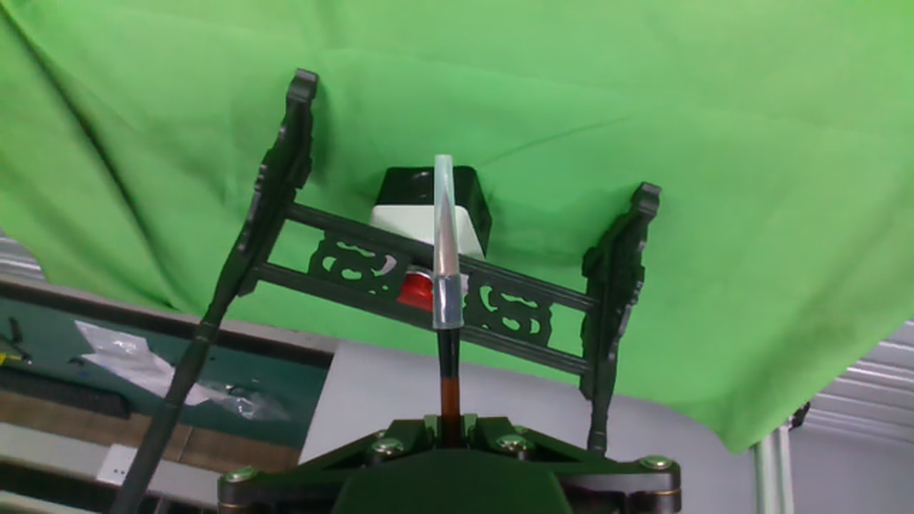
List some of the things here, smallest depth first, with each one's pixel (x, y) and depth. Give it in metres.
- green cloth: [776, 136], 0.389 m
- red object: [416, 291], 0.436 m
- clear plastic bag: [127, 356], 1.313 m

